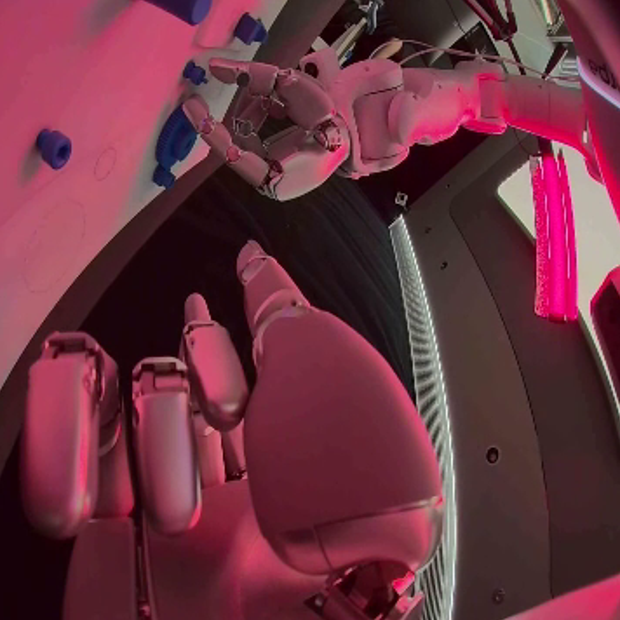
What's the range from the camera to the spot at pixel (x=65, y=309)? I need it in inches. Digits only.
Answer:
6.0
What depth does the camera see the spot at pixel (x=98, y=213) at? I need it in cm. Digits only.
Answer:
14.1
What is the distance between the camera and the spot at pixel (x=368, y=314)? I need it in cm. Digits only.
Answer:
156.0
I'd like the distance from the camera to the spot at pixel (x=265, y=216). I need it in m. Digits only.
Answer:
1.119
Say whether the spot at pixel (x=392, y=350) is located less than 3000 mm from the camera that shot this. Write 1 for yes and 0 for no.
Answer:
1
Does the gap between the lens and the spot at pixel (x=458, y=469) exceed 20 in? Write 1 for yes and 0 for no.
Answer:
1
